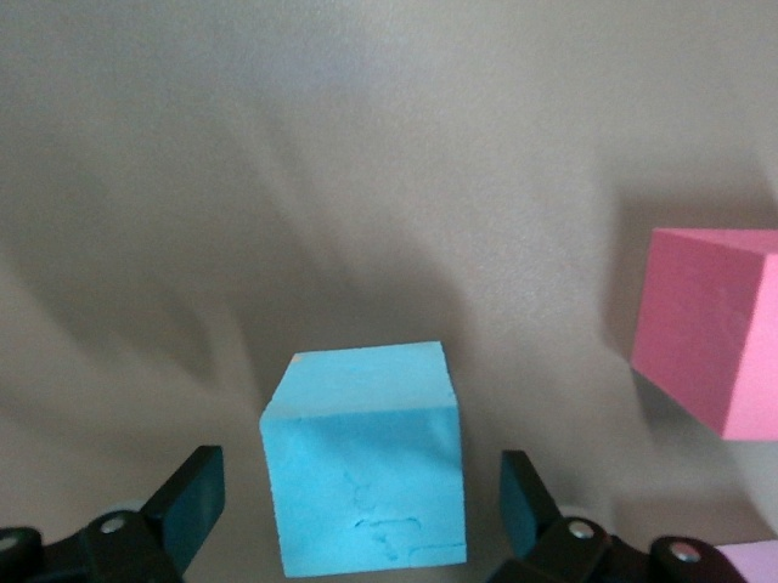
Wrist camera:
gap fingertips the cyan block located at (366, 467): 2.5 centimetres.
